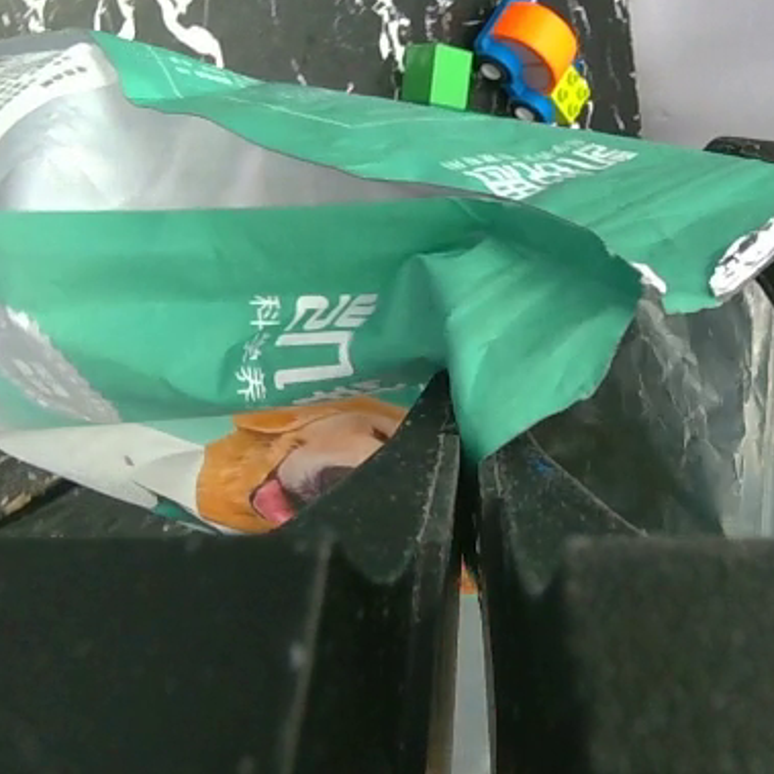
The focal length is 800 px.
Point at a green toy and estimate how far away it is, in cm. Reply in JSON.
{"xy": [438, 68], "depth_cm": 52.2}
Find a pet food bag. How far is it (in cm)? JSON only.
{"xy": [182, 280], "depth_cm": 15.6}
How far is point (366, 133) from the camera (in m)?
0.16
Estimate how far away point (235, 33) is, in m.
0.46
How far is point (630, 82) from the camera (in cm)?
71.7
